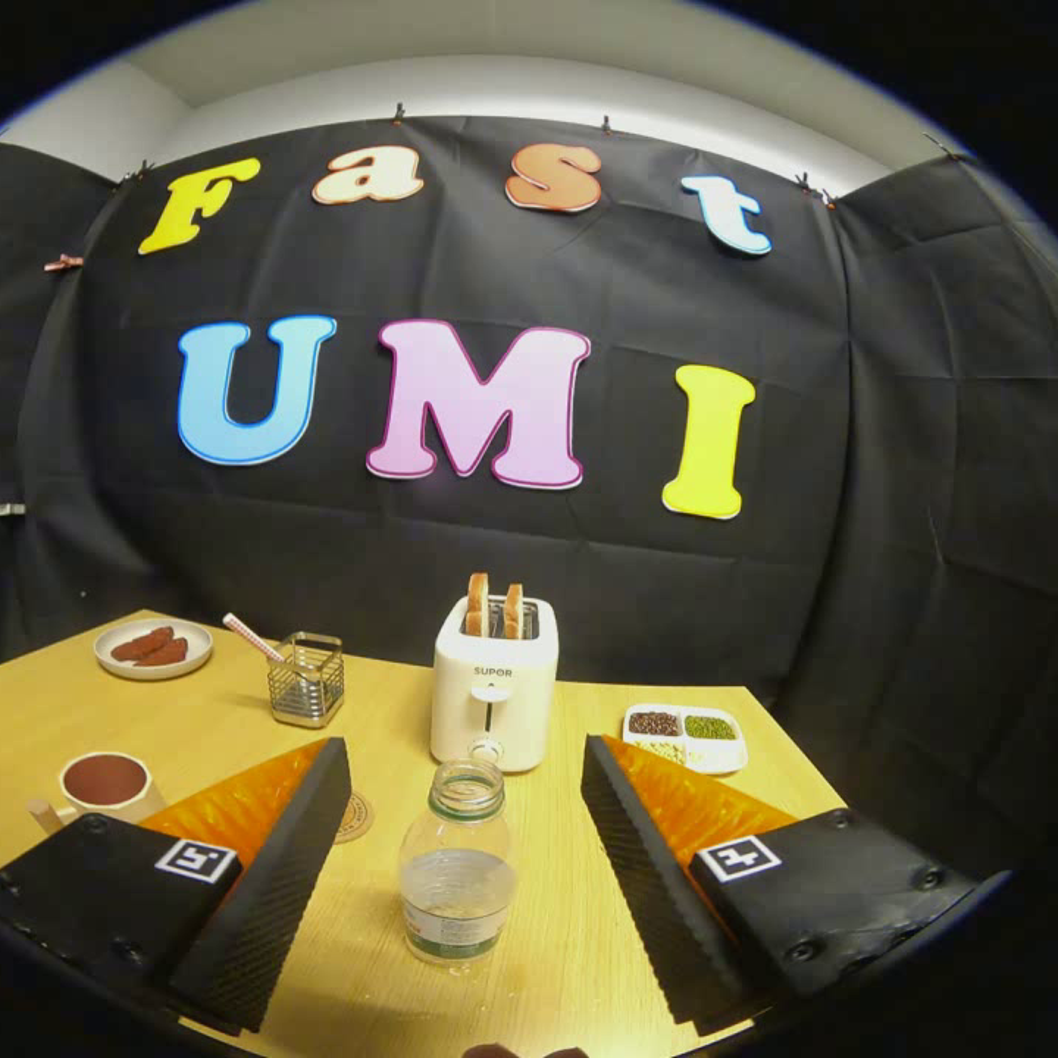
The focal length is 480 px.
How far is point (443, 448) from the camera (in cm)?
72.0
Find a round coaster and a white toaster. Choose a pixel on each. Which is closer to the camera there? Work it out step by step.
Round coaster: at (359, 813), depth ≈ 33.6 cm
White toaster: at (495, 673), depth ≈ 40.7 cm
Comparison: 33.6 < 40.7
Closer: round coaster
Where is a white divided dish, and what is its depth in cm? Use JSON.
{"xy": [711, 754], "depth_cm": 42.9}
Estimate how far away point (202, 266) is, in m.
0.70
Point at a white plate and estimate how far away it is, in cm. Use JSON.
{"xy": [130, 629], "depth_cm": 62.7}
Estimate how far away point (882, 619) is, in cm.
63.5
